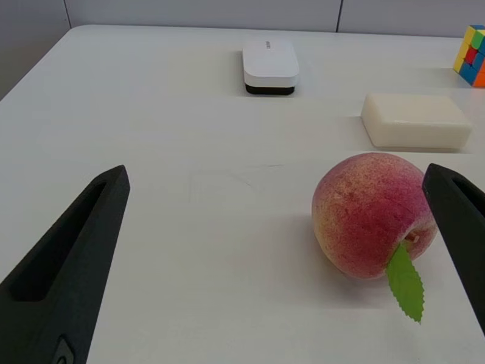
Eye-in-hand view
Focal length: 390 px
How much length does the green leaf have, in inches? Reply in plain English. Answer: Maybe 1.4 inches.
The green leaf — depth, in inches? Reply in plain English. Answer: Roughly 7.7 inches.
